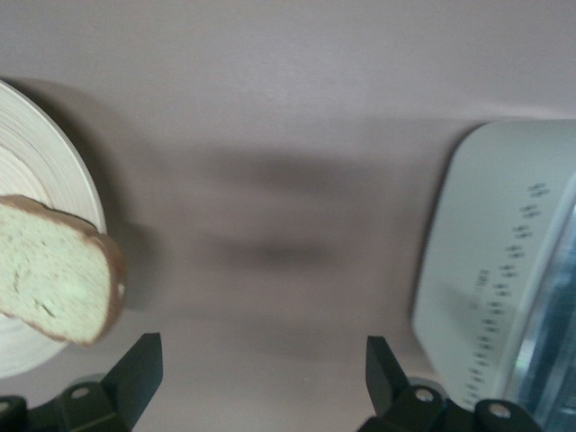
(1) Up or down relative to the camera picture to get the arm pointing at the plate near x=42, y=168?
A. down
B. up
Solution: B
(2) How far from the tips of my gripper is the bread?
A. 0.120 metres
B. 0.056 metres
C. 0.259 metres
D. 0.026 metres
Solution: C
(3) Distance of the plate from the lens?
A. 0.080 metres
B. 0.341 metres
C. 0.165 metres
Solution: B
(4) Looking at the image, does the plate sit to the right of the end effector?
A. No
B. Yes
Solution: A
